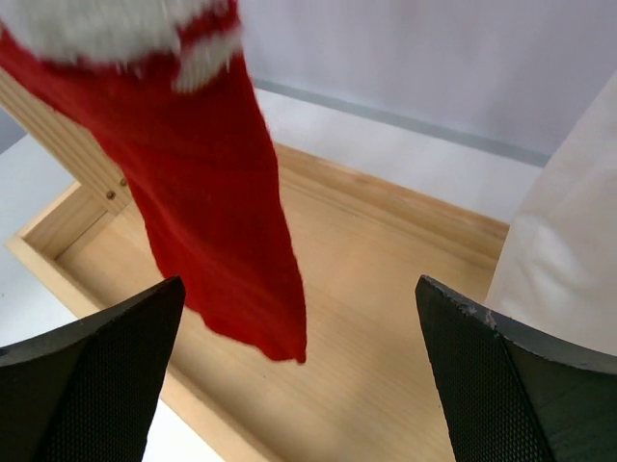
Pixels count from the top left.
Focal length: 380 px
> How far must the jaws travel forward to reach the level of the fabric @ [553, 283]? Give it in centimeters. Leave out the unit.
2.2
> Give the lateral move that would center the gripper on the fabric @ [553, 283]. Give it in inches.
right: 5.1
